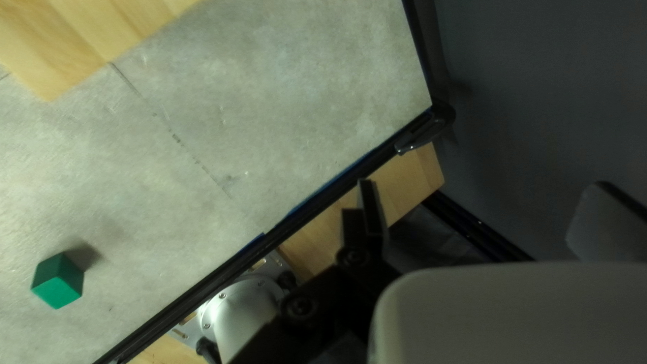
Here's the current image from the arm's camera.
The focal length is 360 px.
Q1. From the camera, how far is point (91, 333) (cm)? Tell me briefly.
A1. Point (91, 333) sits about 45.1 cm away.

Q2. From the camera, how far is point (424, 41) (cm)? Tell me briefly.
A2. Point (424, 41) sits about 47.0 cm away.

Q3. From the camera, how far is point (633, 349) (cm)? Tell me briefly.
A3. Point (633, 349) sits about 6.2 cm away.

Q4. From the camera, how far is point (563, 149) (cm)? Tell me briefly.
A4. Point (563, 149) sits about 46.6 cm away.

Q5. From the camera, how far is point (422, 58) (cm)? Tell me briefly.
A5. Point (422, 58) sits about 48.1 cm away.

Q6. From the camera, how far is point (229, 317) (cm)? Tell me briefly.
A6. Point (229, 317) sits about 50.0 cm away.

